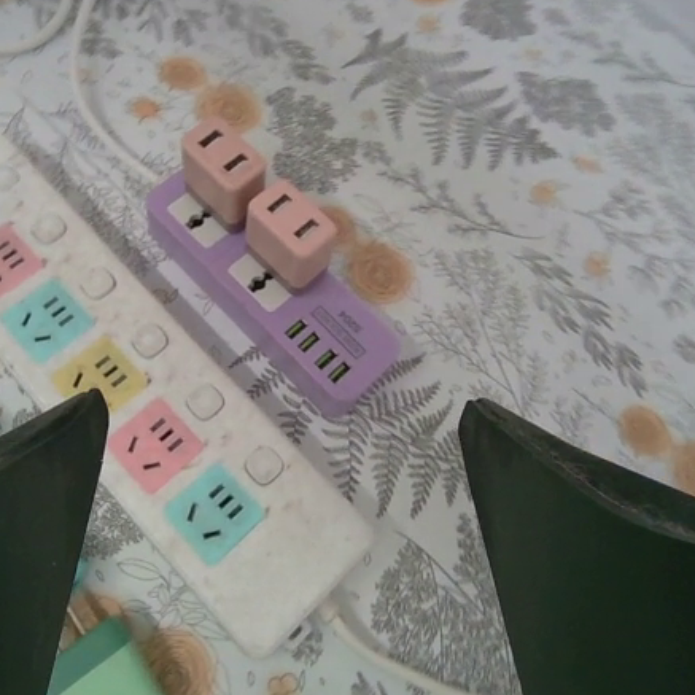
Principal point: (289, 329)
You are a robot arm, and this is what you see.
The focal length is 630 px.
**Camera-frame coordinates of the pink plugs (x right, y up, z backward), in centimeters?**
(-1.6, 5.9, -29.4)

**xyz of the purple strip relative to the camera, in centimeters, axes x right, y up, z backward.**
(2.3, -1.0, -32.1)

